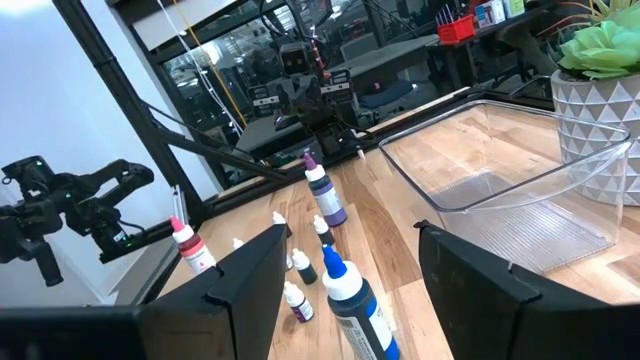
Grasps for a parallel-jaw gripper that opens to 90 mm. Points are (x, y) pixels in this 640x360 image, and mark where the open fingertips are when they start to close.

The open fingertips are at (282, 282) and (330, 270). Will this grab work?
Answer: Yes

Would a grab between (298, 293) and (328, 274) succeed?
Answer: No

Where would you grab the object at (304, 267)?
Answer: [[292, 281], [321, 263]]

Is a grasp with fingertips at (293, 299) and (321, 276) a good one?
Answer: No

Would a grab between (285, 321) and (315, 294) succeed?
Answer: Yes

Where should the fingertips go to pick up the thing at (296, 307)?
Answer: [[288, 334], [316, 286]]

